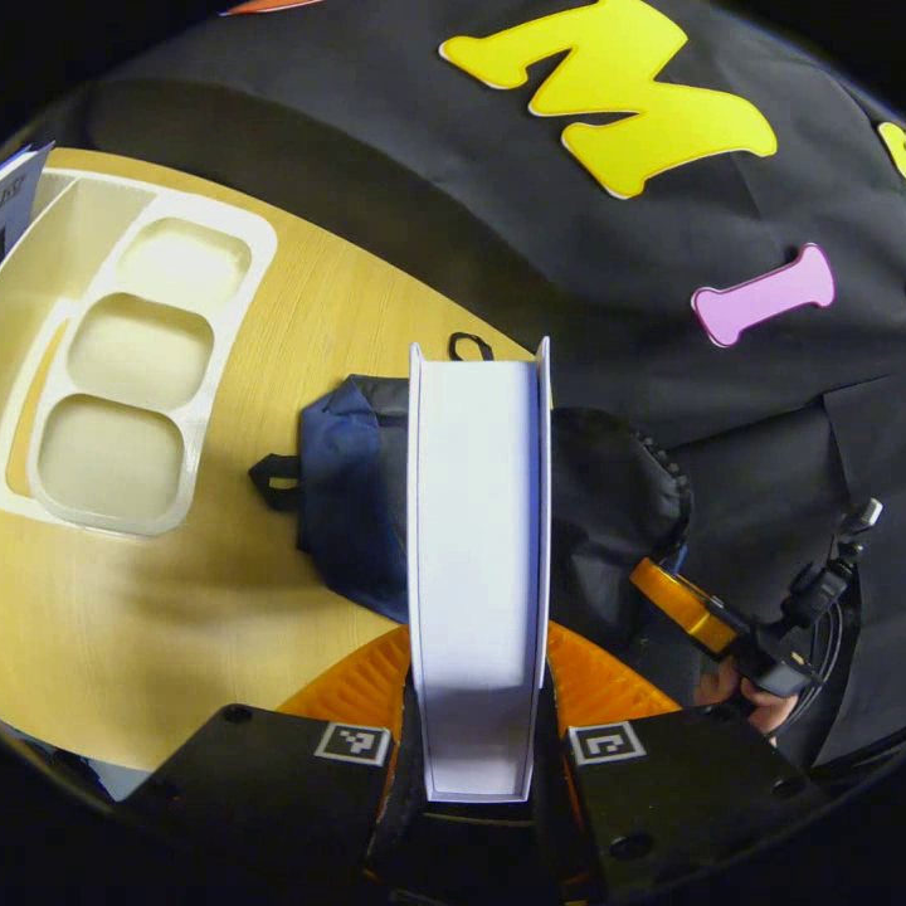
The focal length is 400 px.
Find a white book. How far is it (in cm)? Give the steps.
Location: (480, 400)
Opposite edges: (410, 569), (548, 571)
Size in the image = sqrt((548 - 410)**2 + (571 - 569)**2) = 138 px
Physical size ~ 4.0 cm
Distance from the camera = focal length * physical size / size in the image = 400 * 4.0 / 138 = 11.6 cm
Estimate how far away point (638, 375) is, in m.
0.686
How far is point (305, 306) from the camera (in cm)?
41.3
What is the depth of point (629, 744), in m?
0.059
